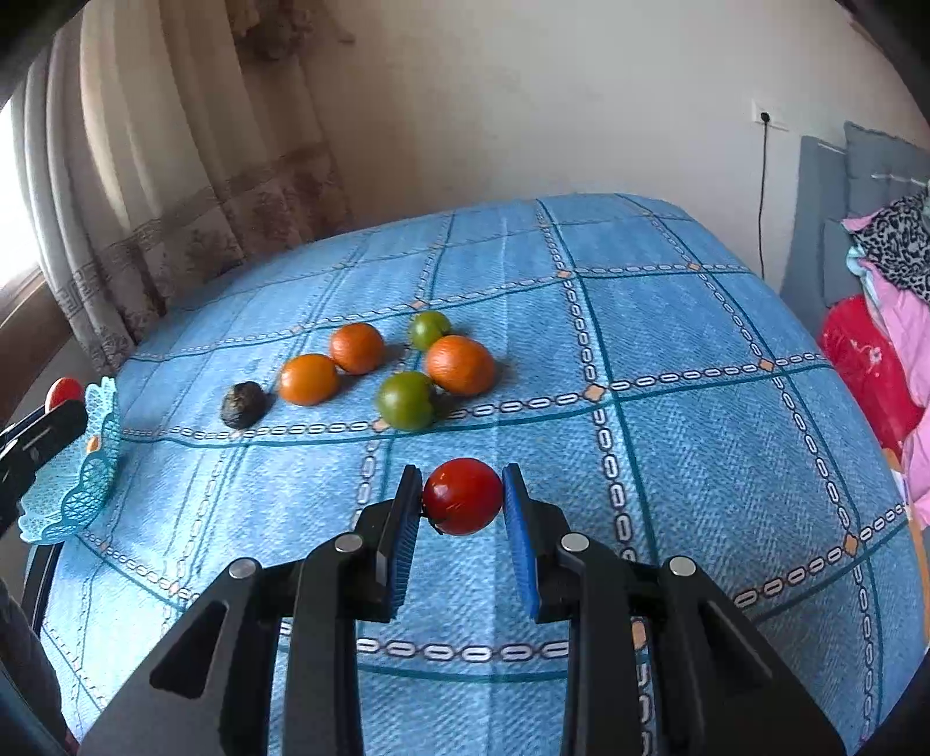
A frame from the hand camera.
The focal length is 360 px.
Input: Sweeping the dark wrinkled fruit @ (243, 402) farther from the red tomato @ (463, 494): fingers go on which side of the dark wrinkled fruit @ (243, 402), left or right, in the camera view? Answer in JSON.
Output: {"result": "right"}
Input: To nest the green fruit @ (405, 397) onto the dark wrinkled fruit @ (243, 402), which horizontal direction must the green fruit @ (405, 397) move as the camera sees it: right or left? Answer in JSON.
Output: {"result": "left"}
